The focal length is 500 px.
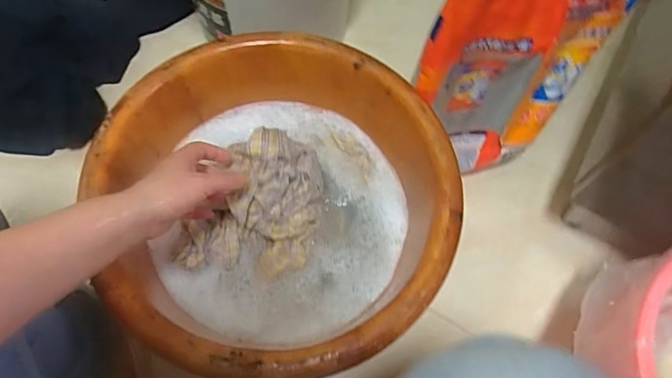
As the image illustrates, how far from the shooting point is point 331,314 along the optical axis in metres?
0.57

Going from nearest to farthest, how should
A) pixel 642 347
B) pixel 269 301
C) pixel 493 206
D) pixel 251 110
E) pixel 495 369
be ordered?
pixel 495 369, pixel 642 347, pixel 269 301, pixel 251 110, pixel 493 206

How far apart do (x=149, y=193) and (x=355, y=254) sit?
0.888 ft

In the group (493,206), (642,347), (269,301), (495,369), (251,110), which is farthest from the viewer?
(493,206)

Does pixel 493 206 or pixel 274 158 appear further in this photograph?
pixel 493 206

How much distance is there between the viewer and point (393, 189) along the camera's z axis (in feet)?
2.05

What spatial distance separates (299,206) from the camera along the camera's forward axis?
576mm

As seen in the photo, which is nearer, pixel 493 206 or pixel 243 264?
pixel 243 264

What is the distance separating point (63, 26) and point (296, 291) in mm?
607

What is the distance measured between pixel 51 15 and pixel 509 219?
0.81m

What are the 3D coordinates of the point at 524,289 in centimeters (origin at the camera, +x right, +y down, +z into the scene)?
(27.9, 14.9, 73.4)

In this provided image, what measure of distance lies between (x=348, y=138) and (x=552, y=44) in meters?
0.28

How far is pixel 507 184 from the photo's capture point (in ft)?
2.61

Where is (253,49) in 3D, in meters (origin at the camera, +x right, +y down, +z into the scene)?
(-0.100, -0.168, 0.597)

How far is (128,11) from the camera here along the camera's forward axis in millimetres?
889

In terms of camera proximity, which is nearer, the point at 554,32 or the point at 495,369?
the point at 495,369

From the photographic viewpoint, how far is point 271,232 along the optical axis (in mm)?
565

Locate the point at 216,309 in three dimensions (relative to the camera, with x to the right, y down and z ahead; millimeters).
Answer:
(-137, 138, 567)

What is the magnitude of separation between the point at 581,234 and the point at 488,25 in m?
0.39

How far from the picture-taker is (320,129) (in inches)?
25.94

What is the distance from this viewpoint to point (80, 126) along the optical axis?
825 millimetres

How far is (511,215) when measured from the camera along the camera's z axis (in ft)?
2.56

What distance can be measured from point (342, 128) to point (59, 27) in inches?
20.69
